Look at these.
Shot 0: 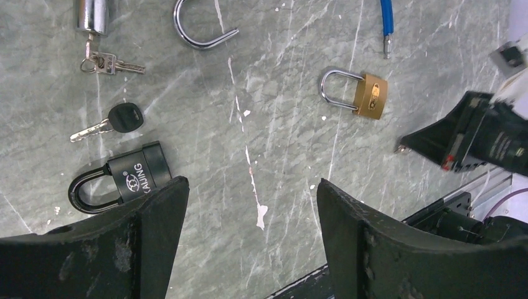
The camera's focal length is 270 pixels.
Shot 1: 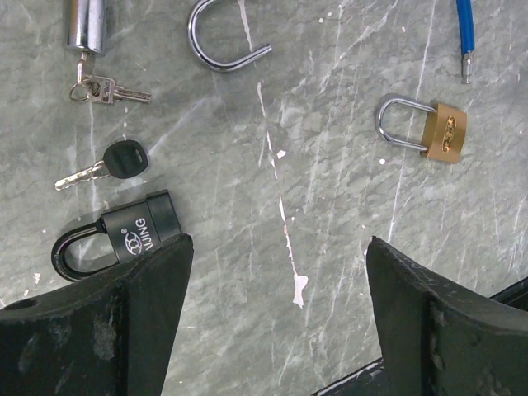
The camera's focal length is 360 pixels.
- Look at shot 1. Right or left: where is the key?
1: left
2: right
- 1
